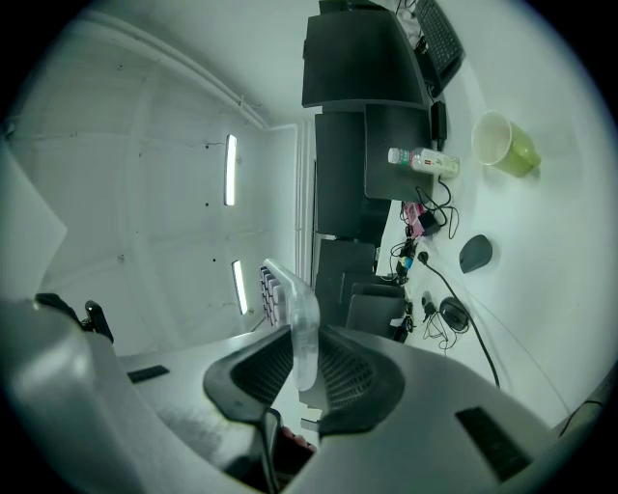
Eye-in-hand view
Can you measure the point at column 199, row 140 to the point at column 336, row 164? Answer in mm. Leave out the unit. 2727
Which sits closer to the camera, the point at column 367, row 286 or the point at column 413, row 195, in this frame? point at column 413, row 195
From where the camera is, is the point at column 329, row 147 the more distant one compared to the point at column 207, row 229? no
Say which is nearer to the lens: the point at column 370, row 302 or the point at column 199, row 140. point at column 370, row 302
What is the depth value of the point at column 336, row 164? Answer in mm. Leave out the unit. 596
